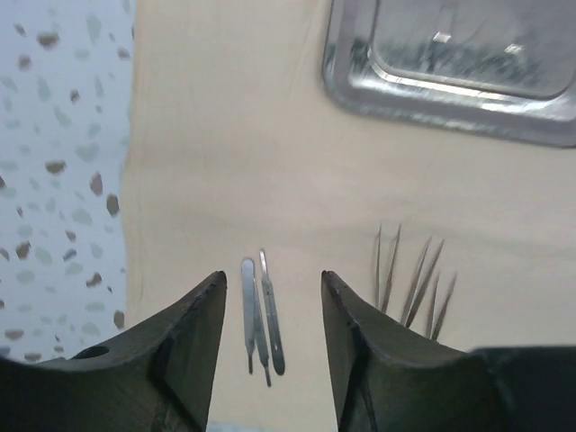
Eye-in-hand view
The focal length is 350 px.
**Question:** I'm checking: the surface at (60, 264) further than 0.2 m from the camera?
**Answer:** yes

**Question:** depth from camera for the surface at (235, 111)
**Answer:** 0.299 m

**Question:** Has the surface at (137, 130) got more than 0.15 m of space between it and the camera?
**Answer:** yes

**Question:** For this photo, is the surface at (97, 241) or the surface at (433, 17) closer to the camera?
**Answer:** the surface at (433, 17)

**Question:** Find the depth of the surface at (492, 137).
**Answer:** 0.296 m

